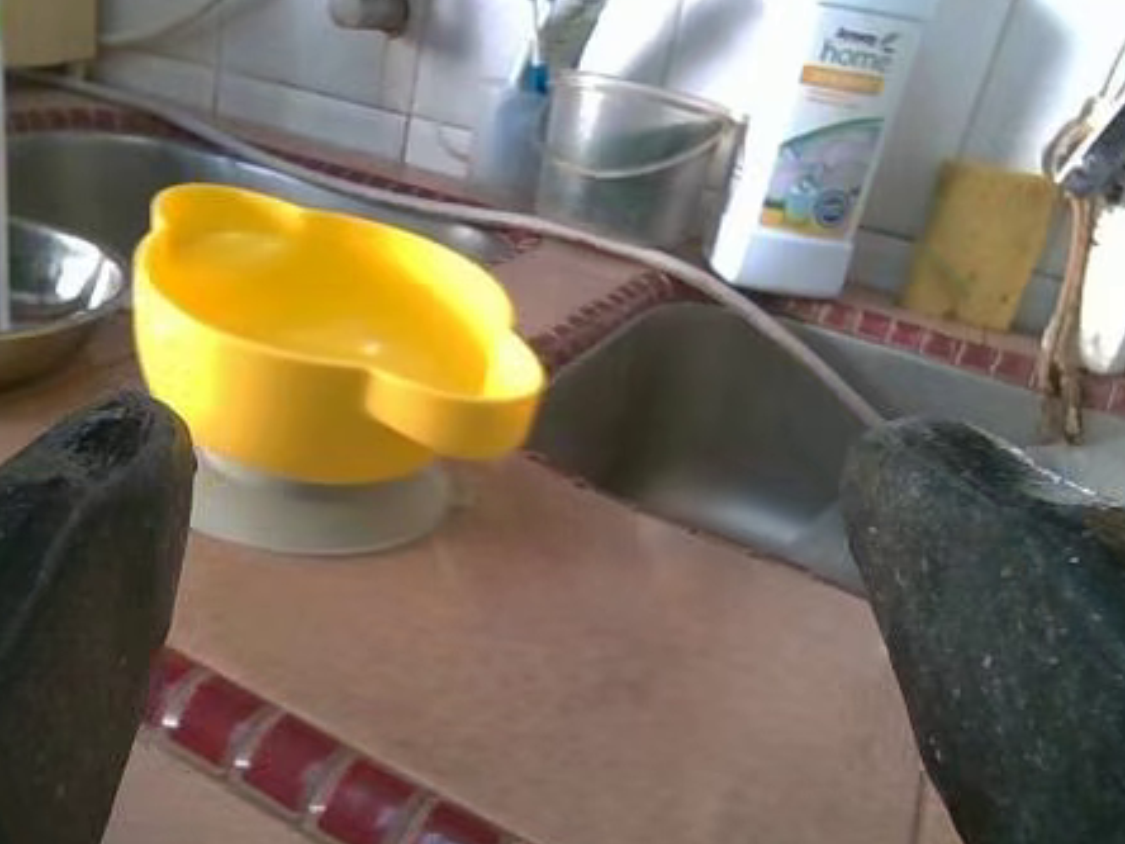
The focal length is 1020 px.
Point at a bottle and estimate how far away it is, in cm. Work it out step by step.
Location: (819, 133)
Endpoints: (782, 70), (895, 107)
Span in the image = √((895 − 782)² + (107 − 70)²) = 119 px
Real span ≈ 6.6 cm
Distance = focal length × real span / span in the image = 1020 × 6.6 / 119 = 56.6 cm
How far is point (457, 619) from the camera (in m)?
0.26
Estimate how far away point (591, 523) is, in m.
0.32
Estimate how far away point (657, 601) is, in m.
0.28
